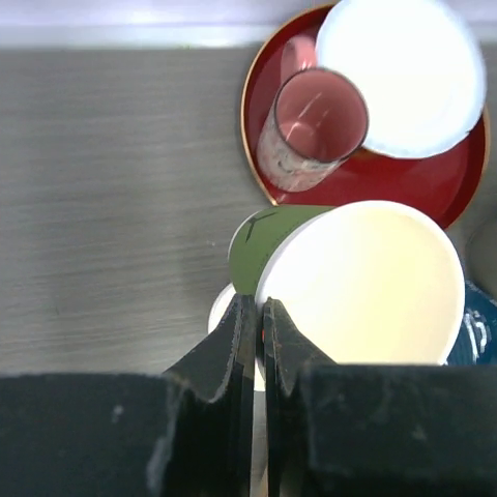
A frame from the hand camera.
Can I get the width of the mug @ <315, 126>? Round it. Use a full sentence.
The estimated width of the mug @ <315, 126> is 3 in.
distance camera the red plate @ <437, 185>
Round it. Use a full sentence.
From the viewpoint of this photo, the red plate @ <437, 185> is 20 in away.
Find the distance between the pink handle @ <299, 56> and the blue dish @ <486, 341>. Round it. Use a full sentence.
The straight-line distance between the pink handle @ <299, 56> and the blue dish @ <486, 341> is 15 in.
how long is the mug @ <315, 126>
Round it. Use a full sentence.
The overall length of the mug @ <315, 126> works out to 5 in.
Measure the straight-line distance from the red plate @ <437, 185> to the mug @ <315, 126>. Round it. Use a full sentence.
Between the red plate @ <437, 185> and the mug @ <315, 126>, the distance is 7 in.
